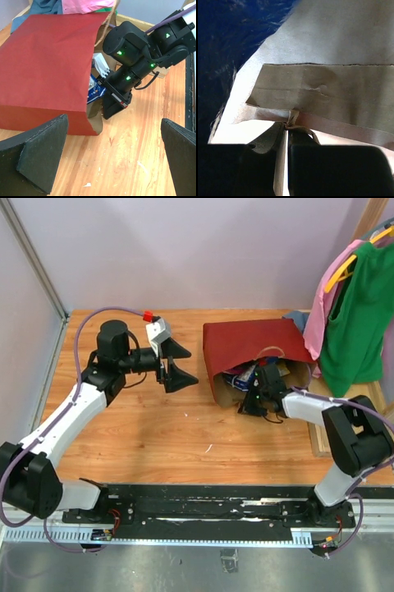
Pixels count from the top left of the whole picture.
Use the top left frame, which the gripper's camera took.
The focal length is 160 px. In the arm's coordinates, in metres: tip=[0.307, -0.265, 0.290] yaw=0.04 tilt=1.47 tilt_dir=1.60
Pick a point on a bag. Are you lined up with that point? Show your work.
Bag: at (38, 77)
Going straight down, the gripper lands at: (101, 172)
Offset right in the picture ≈ -0.133 m
Offset up in the picture ≈ 0.128 m
Picture right, in the arm's axes = (cos(yaw), sin(yaw)) = (cos(0.04), sin(0.04)) = (0.999, 0.040)
Picture up, in the arm's axes = (-sin(yaw), cos(yaw)) = (-0.040, 0.999)
Move = offset right × picture right + offset up × picture up = -0.133 × (0.999, 0.040) + 0.128 × (-0.040, 0.999) = (-0.138, 0.123) m
Goal = tip + move = (0.307, -0.265) + (-0.138, 0.123) = (0.169, -0.142) m
Distance to move = √((-0.138)² + 0.123²) = 0.185 m
Lined up (within 0.02 m)? 0.185 ≥ 0.02, so no
